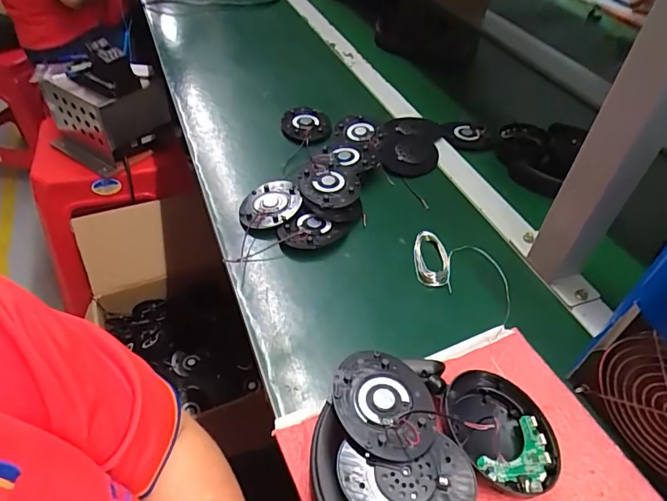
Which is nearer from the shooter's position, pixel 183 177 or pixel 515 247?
pixel 515 247

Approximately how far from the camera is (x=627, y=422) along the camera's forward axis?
35.6cm

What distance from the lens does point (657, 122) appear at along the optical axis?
0.34m

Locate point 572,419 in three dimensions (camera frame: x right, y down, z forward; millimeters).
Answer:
(189, 133, 370)

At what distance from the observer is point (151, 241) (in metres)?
1.02

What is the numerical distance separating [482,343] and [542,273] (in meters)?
0.12

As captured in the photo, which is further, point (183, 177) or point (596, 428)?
point (183, 177)

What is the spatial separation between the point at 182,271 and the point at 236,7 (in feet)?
2.16

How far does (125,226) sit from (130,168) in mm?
127

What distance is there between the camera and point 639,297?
32.2cm

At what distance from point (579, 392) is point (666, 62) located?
0.844 ft

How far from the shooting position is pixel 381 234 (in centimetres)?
50.7

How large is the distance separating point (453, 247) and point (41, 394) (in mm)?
383

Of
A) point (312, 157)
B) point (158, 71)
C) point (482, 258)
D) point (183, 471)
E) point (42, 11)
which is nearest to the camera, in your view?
point (183, 471)

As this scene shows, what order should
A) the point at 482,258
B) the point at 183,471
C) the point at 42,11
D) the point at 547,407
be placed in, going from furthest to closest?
the point at 42,11 → the point at 482,258 → the point at 547,407 → the point at 183,471

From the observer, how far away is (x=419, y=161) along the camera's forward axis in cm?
58.9

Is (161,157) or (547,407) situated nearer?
(547,407)

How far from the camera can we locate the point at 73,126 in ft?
3.26

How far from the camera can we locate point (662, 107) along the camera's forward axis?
1.095ft

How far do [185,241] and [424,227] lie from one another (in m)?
0.65

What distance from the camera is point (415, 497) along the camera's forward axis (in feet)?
0.98

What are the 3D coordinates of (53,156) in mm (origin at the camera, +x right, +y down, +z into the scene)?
(-625, -210, 1046)

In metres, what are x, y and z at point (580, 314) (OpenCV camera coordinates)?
(0.237, 0.061, 0.449)
